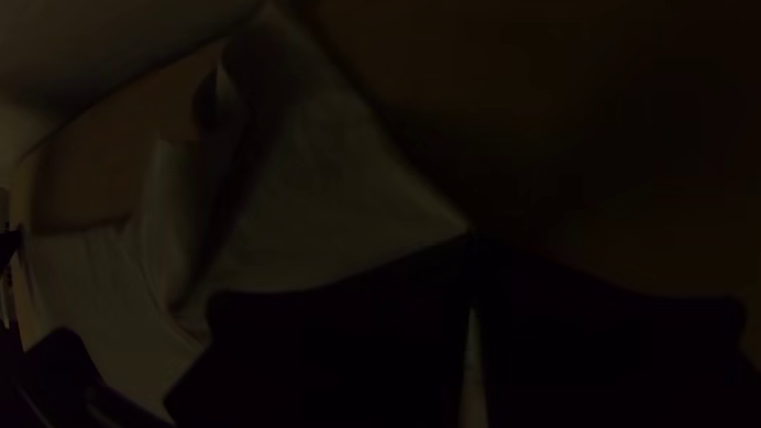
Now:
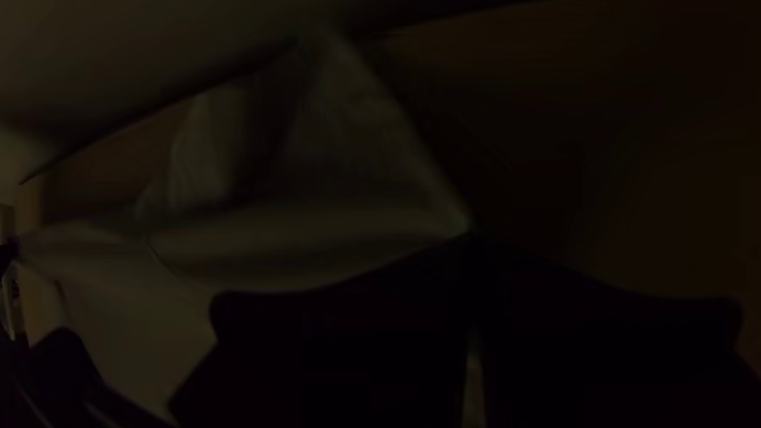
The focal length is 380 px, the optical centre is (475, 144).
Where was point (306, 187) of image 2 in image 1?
[309, 136]
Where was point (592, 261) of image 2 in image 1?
[654, 226]
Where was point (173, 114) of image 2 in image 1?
[167, 73]
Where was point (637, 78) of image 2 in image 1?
[691, 24]
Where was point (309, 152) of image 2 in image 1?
[316, 96]
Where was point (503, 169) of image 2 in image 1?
[548, 117]
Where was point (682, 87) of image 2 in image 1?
[737, 37]
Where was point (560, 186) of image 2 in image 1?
[615, 137]
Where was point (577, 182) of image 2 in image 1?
[635, 132]
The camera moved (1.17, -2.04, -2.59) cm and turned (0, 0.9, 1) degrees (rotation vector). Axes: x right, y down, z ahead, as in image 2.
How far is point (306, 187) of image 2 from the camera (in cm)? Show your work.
Match in image 1: (309, 136)
Lens distortion: too large to triangulate
Depth ≈ 15.0 cm
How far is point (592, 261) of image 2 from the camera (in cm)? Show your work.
Match in image 1: (654, 226)
Lens distortion: too large to triangulate
Depth ≈ 14.1 cm
